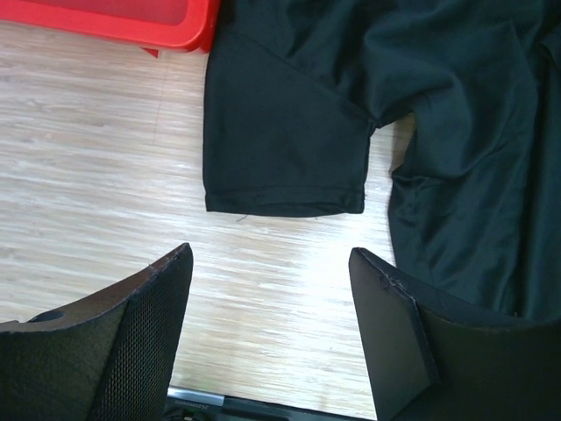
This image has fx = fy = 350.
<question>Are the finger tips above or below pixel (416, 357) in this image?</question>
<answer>above</answer>
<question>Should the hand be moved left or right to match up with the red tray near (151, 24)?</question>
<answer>left</answer>
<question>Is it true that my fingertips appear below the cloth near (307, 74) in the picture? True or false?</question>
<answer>true</answer>
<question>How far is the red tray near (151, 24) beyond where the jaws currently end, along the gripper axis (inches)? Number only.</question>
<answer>5.7</answer>
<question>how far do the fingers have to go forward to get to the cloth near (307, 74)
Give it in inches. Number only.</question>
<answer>7.2</answer>
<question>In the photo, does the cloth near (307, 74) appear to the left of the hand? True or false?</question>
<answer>false</answer>
